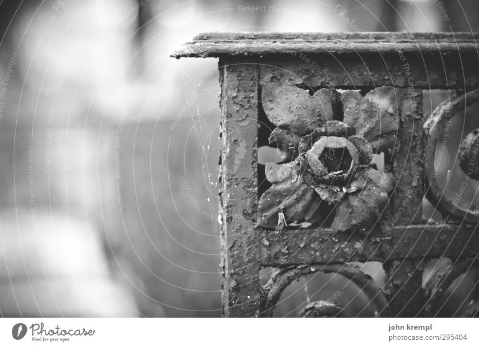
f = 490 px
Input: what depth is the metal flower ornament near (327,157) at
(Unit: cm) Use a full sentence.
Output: The distance between the lens and the metal flower ornament near (327,157) is 33.3 cm.
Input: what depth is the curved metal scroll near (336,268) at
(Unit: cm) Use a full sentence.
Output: The distance between the lens and the curved metal scroll near (336,268) is 34.3 cm.
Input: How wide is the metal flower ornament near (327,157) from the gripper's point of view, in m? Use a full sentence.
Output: The true width of the metal flower ornament near (327,157) is 0.097 m.
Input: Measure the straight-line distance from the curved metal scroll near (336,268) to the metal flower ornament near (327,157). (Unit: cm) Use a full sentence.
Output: As the crow flies, the curved metal scroll near (336,268) to the metal flower ornament near (327,157) is 7.9 cm.
